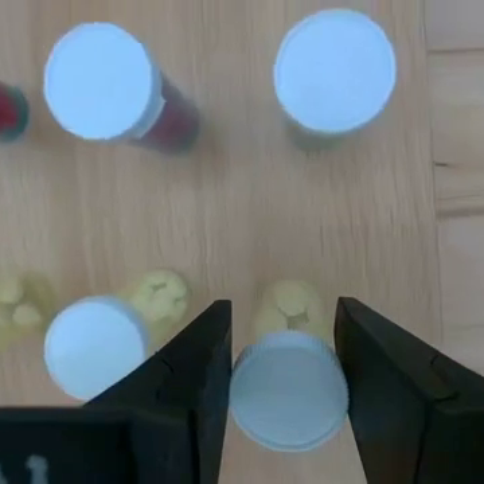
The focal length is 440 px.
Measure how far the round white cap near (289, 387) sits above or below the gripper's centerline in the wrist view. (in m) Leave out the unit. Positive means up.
-0.002
